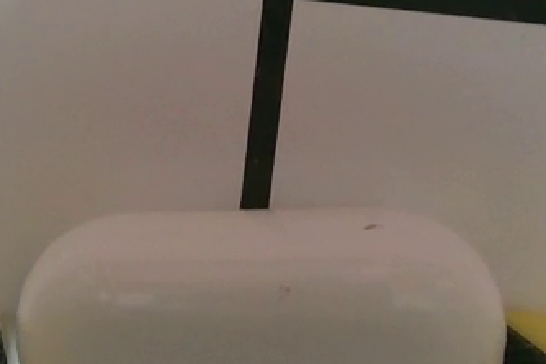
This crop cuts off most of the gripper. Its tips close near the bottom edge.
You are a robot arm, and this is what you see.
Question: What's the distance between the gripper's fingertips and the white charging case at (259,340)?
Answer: 2.2 centimetres.

